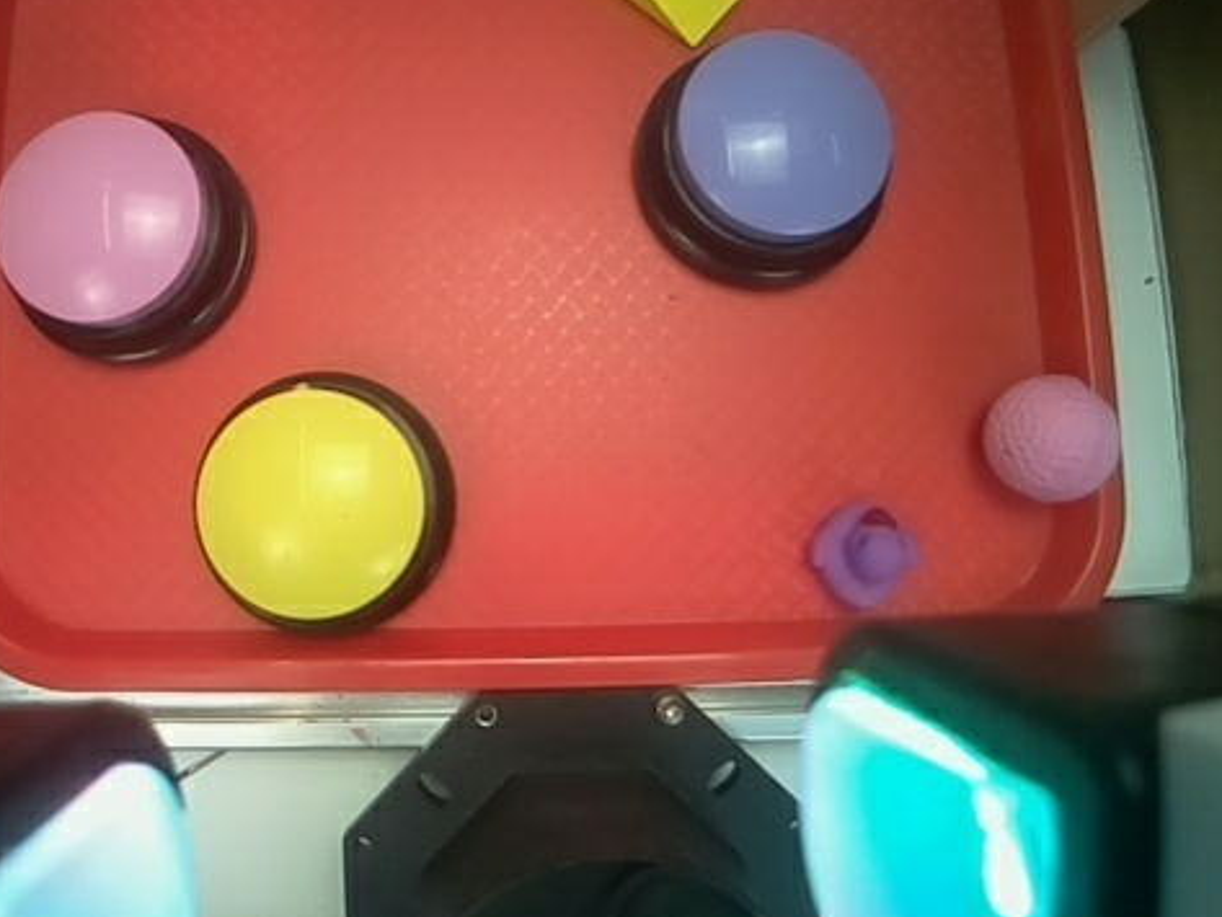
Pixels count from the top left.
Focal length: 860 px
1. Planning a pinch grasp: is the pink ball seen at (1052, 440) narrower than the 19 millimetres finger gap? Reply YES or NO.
NO
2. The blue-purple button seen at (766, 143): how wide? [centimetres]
About 7.3 centimetres across.
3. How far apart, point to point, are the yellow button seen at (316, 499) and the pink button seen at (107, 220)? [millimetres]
My estimate is 114 millimetres.
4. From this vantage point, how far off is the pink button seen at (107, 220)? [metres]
I'd estimate 0.268 metres.
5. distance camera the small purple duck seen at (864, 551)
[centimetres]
Roughly 27.7 centimetres.
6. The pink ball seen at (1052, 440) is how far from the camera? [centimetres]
That's 26.1 centimetres.
